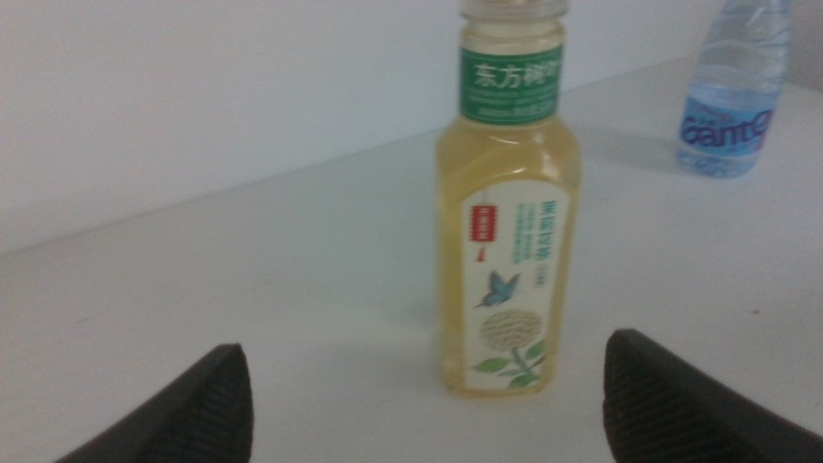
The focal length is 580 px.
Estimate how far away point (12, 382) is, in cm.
34.9
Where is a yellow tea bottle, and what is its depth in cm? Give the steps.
Location: (507, 147)
Endpoints: (437, 198), (576, 196)
Span in pixels = √((576 − 437)² + (198 − 196)²) = 139 px
True span ≈ 6.0 cm
Distance = focal length × true span / span in pixels = 580 × 6.0 / 139 = 25.0 cm
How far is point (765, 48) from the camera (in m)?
0.409
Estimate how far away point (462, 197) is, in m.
0.244
